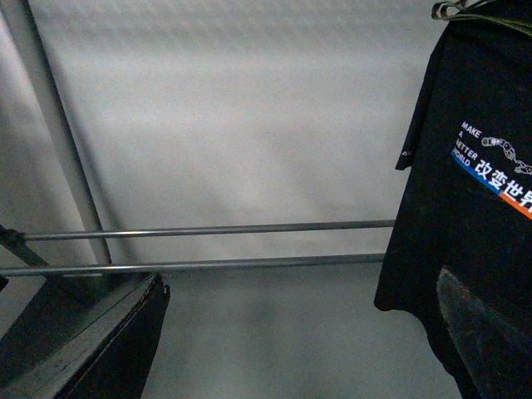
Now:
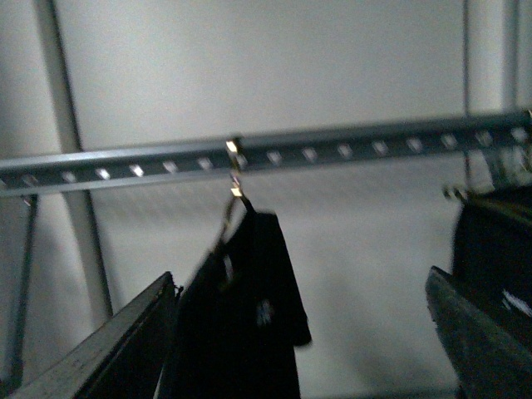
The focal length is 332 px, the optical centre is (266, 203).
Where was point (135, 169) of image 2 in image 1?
out of view
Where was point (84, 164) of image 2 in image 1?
out of view
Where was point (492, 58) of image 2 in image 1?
out of view
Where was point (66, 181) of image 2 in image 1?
out of view
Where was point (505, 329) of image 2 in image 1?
on the gripper
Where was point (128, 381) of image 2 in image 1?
on the gripper
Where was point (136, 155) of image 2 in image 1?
out of view
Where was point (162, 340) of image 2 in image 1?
on the gripper
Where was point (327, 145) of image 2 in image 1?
out of view
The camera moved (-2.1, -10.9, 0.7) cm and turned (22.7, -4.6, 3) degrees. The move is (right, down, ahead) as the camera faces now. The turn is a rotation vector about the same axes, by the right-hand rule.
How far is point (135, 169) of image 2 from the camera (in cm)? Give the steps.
In image 1: out of view, so can't triangulate
Depth ≈ 51.4 cm
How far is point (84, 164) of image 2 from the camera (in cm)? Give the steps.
In image 1: out of view, so can't triangulate
Depth ≈ 49.8 cm
